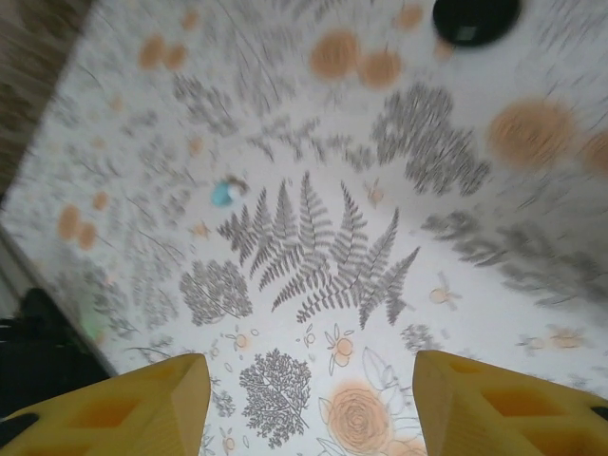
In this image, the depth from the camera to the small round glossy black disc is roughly 8 inches.
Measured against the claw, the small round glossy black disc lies right.
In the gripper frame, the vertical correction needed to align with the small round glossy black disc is 4 inches up.
